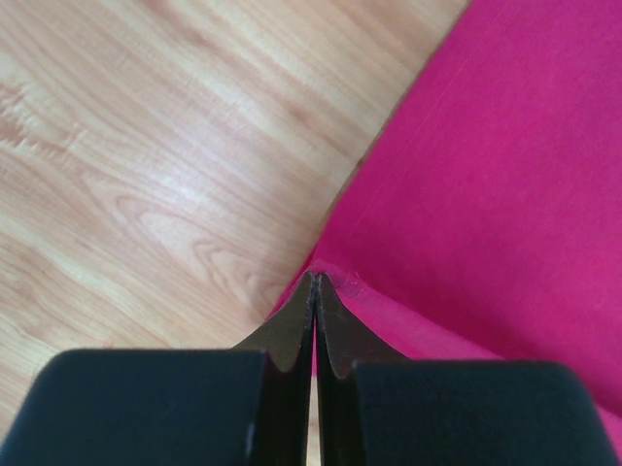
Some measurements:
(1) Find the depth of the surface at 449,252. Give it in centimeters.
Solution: 20.4 centimeters
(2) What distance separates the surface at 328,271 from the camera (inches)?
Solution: 7.8 inches
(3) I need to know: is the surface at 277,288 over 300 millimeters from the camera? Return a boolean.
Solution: false
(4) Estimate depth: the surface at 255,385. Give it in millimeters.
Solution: 33 millimeters
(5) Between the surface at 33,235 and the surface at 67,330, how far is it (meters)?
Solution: 0.053 meters
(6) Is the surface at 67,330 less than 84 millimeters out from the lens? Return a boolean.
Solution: false
